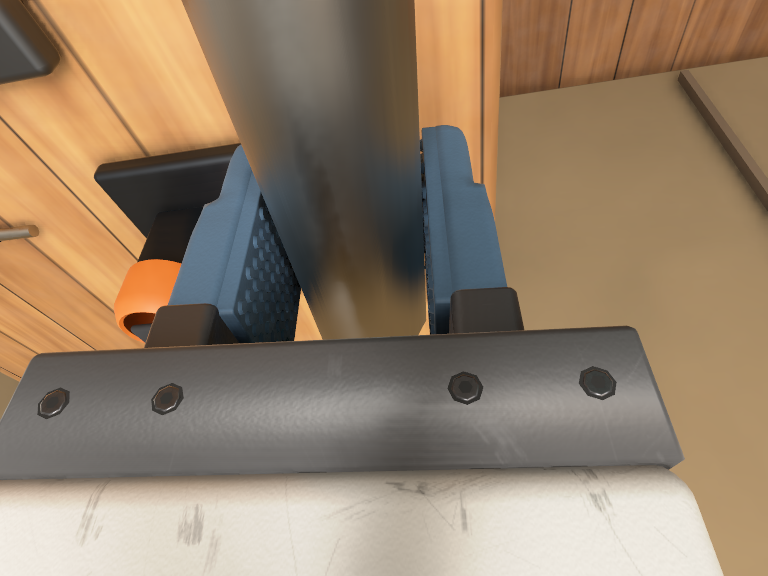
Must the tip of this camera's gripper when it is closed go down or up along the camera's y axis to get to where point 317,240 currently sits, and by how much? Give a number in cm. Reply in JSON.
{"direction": "down", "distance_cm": 1.8}

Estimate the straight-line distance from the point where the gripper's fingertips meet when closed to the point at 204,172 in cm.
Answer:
27.9

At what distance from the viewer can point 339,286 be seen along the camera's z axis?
105 mm

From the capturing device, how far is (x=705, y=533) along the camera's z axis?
0.168 ft

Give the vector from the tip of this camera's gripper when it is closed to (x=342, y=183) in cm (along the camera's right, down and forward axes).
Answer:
(0.0, 0.9, -4.7)

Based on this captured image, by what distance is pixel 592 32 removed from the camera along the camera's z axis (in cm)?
103.6

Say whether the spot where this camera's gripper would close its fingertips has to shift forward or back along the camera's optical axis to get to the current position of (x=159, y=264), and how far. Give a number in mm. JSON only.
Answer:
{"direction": "forward", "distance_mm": 208}

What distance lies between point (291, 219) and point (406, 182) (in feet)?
0.078

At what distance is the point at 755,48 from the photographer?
3.492ft

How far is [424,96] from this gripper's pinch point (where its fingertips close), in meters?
0.235

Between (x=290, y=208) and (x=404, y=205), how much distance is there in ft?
0.075

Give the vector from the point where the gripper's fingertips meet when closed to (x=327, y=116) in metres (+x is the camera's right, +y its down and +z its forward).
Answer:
(-0.001, 0.001, -0.058)

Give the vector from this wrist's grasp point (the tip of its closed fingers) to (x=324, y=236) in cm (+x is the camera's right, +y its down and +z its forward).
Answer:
(-0.4, 1.7, -3.7)

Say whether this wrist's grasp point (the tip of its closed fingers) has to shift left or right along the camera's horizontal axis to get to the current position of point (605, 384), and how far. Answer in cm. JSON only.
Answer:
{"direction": "right", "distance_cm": 3.7}

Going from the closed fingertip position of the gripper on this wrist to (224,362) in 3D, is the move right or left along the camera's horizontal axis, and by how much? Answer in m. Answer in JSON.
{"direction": "left", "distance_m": 0.017}

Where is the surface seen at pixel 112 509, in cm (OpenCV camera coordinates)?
(-3.4, 2.8, 5.8)

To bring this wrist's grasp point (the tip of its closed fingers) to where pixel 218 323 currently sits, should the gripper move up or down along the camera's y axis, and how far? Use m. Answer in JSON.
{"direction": "down", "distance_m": 0.034}

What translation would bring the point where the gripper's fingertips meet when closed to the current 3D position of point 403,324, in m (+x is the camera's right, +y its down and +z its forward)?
(0.013, 0.038, -0.002)

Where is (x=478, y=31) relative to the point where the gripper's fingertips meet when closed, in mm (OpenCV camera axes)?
(68, -138, 166)

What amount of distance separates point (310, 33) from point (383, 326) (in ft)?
0.249
